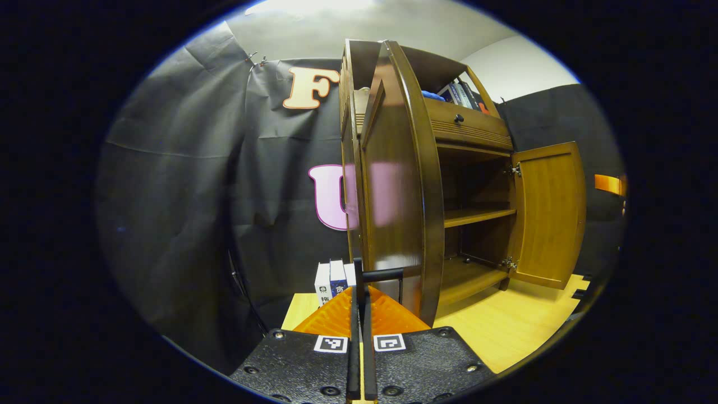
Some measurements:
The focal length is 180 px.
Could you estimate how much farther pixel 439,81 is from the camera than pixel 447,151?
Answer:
0.203 meters
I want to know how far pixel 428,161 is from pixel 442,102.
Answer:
0.394 meters
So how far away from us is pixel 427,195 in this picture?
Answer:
0.149 meters
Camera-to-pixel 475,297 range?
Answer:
0.468 meters
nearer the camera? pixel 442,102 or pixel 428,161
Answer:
pixel 428,161
